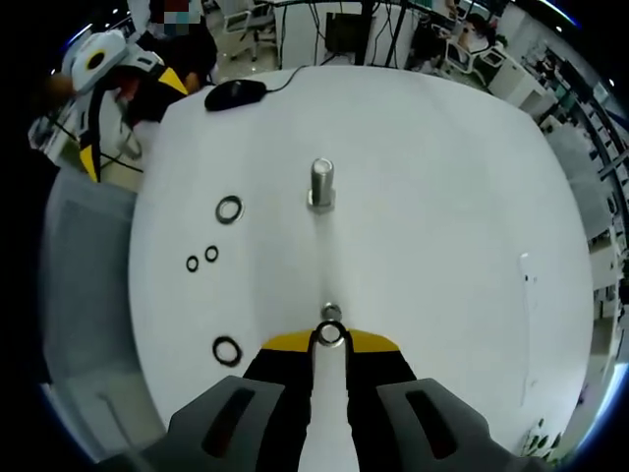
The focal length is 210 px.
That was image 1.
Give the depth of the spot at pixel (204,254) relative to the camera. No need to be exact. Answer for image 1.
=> approx. 204 millimeters
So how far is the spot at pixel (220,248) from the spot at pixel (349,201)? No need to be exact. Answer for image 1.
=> approx. 149 millimeters
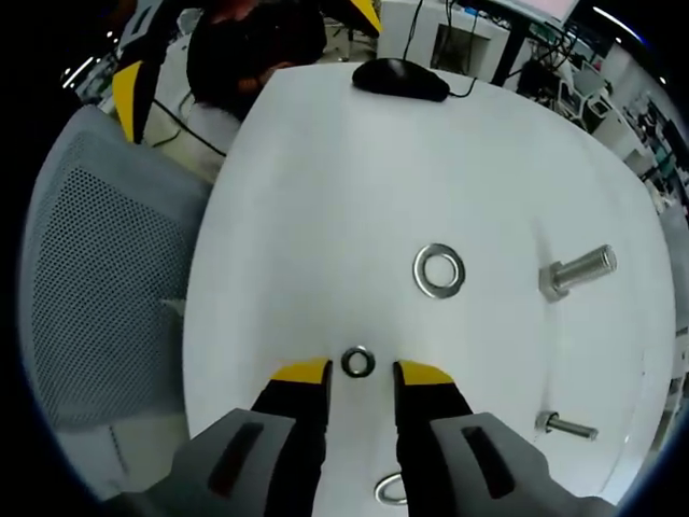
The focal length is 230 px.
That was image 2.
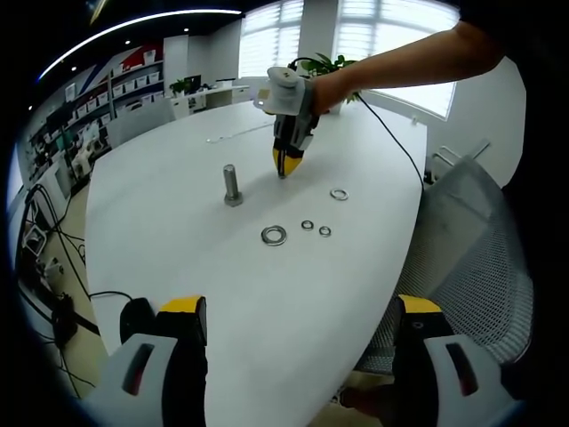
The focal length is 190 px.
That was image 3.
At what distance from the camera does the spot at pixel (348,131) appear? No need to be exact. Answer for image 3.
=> approx. 696 millimeters
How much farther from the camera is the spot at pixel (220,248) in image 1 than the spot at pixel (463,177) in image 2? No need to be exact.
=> 47 millimeters
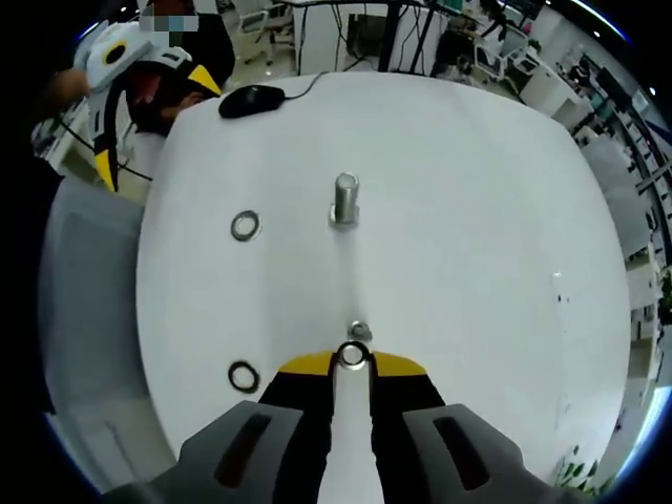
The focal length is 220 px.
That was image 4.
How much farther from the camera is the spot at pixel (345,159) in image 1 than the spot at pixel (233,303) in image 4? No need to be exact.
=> 46 millimeters
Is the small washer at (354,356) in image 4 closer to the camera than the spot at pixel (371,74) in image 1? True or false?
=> true
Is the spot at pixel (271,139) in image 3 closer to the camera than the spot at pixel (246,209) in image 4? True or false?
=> false
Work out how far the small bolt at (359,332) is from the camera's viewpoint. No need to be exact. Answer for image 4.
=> approx. 189 millimeters
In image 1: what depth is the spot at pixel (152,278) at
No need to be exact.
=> approx. 193 millimeters
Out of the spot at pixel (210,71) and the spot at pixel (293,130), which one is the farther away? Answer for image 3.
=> the spot at pixel (210,71)
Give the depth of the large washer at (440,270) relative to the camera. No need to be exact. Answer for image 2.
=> approx. 136 millimeters
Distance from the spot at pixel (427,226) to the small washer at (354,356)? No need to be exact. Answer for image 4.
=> approx. 163 millimeters
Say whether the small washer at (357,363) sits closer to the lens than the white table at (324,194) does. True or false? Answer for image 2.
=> true
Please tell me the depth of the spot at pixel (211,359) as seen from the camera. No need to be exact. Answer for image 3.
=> approx. 131 millimeters
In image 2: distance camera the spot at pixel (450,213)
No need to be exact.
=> approx. 149 millimeters
